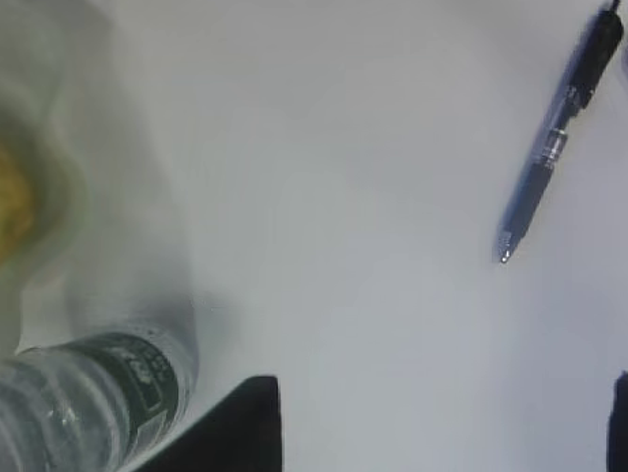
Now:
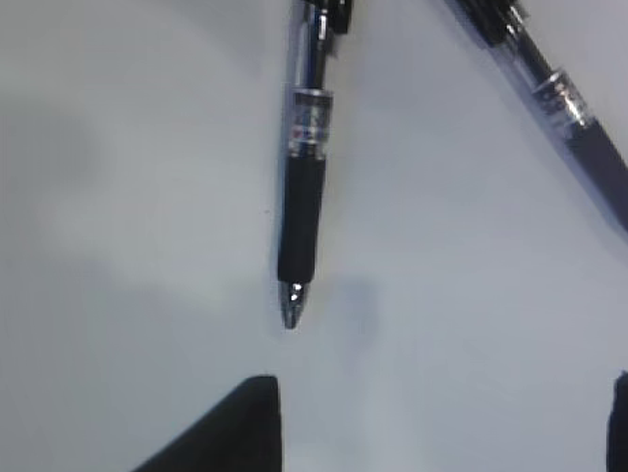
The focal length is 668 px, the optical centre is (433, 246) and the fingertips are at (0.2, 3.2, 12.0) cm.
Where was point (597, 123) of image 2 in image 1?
out of view
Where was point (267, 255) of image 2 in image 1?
[500, 217]
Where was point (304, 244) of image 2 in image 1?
[526, 214]
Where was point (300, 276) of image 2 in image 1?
[518, 232]
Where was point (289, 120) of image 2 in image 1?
[542, 144]
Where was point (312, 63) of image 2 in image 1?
[562, 118]
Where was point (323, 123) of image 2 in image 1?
[559, 149]
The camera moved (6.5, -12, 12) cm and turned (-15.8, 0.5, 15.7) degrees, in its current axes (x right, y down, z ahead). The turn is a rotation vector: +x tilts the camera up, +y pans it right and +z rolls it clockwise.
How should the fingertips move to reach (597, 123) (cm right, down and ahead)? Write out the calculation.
In image 1: out of view, so can't triangulate
Depth: about 20.1 cm
Right of the camera = (x - centre x) * depth / focal length = (597 - 433) * 20.1 / 668 = 4.9 cm
Down from the camera = (y - centre y) * depth / focal length = (123 - 246) * 20.1 / 668 = -3.7 cm
Offset = (right, down, depth) - fingertips = (4.9, -3.7, 20.1) - (0.2, 3.2, 12.0) = (4.7, -6.9, 8.1) cm
Would closing now pinch that exact spot? no
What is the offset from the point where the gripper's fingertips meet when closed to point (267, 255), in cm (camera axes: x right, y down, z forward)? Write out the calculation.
In image 1: (500, 217)
Lens distortion: small
Corrected for the turn = (500, 217) rotated by (15.8, -0.5, -15.7) degrees = (461, 10)
Parallax in y = 10 - 255 = -245 px
Pixels from centre = 10 - 246 = -236 px
Depth = (focal length * move down - pixels from centre * move ahead) / parallax = (668 * (-12) - (-236) * 12) / (-245) = (-8016 - (-2832)) / (-245) = -5184 / (-245) = 21.2 cm
Right of the camera = (x - centre x) * depth / focal length = (267 - 433) * 21.2 / 668 = -5.3 cm
Down from the camera = (y - centre y) * depth / focal length = (255 - 246) * 21.2 / 668 = 0.3 cm
Offset = (right, down, depth) - fingertips = (-5.3, 0.3, 21.2) - (0.2, 3.2, 12.0) = (-5.5, -2.9, 9.2) cm
Would closing now pinch that exact spot? no
